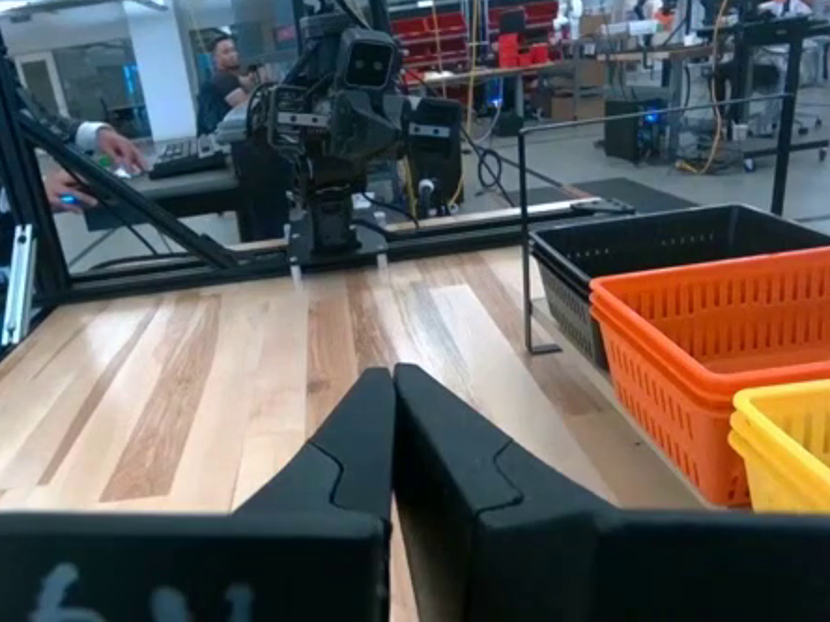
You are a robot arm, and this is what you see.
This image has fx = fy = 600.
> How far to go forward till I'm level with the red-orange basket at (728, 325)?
About 21.2 cm
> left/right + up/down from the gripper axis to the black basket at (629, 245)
20.8 cm to the right and 7.0 cm down
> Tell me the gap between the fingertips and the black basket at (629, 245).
About 39.6 cm
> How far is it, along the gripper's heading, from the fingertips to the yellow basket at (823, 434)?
About 8.3 cm
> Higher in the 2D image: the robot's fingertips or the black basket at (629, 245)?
The black basket at (629, 245)
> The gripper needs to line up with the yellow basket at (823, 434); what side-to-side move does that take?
16.2 cm to the right
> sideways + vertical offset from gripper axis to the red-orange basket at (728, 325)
21.2 cm to the right and 8.2 cm down
